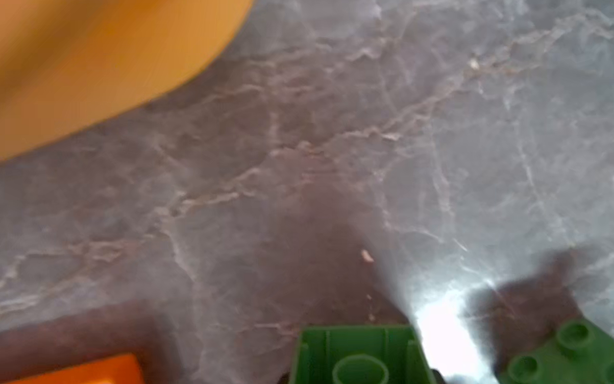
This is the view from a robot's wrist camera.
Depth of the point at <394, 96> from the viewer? About 8.5cm from the camera.
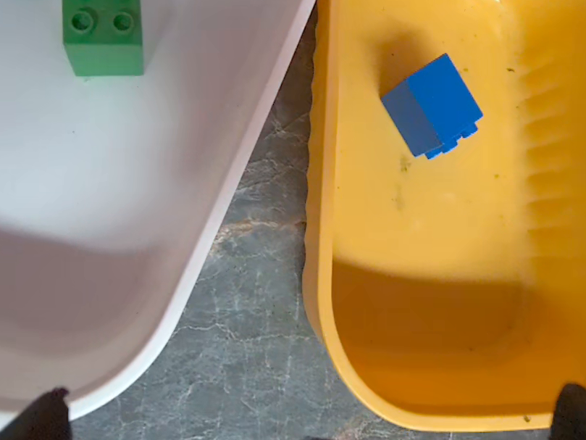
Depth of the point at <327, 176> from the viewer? About 20.1cm from the camera.
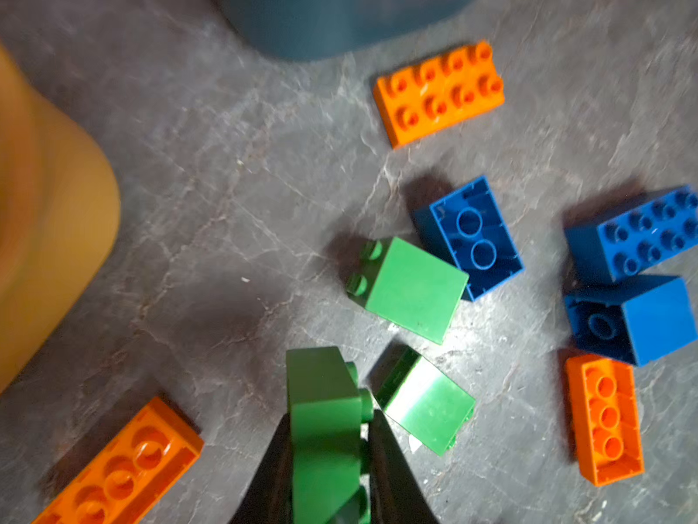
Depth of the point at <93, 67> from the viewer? About 12.8cm from the camera.
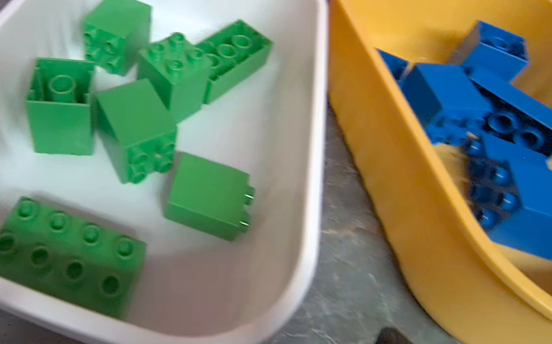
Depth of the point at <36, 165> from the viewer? About 20.2cm from the camera.
